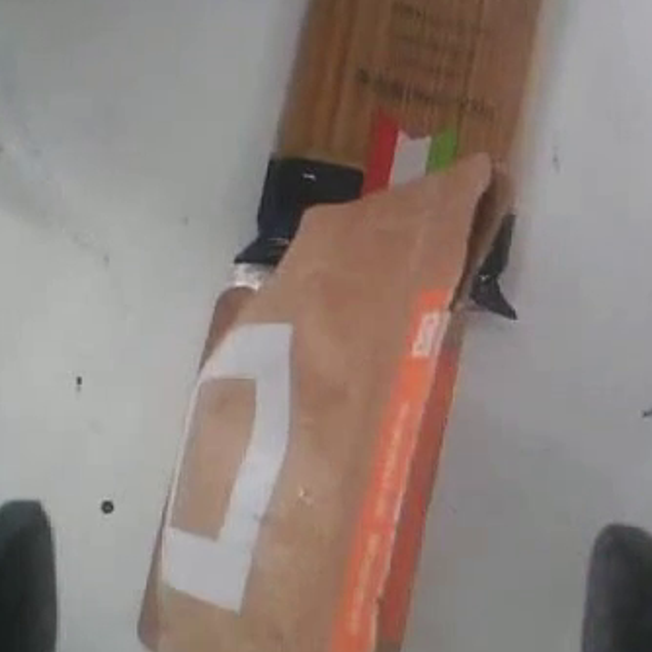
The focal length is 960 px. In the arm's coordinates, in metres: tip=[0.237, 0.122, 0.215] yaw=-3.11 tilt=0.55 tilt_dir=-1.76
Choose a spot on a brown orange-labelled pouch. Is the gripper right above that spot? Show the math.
Brown orange-labelled pouch: at (289, 537)
Where the gripper would land: (271, 555)
Error right in the image ≈ 0.004 m
Error up in the image ≈ 0.004 m
Image right, in the arm's axes = (cos(yaw), sin(yaw)) = (cos(-3.11), sin(-3.11)) = (-1.000, -0.032)
Image up, in the arm's axes = (-sin(yaw), cos(yaw)) = (0.032, -1.000)
Move = error right * image right + error up * image up = 0.004 * (-1.000, -0.032) + 0.004 * (0.032, -1.000) = (-0.004, -0.004) m
Target = tip + move = (0.237, 0.122) + (-0.004, -0.004) = (0.233, 0.118) m
Distance to move = sqrt((-0.004)^2 + (-0.004)^2) = 0.006 m
Lined up (within 0.02 m)? 0.006 < 0.02, so yes
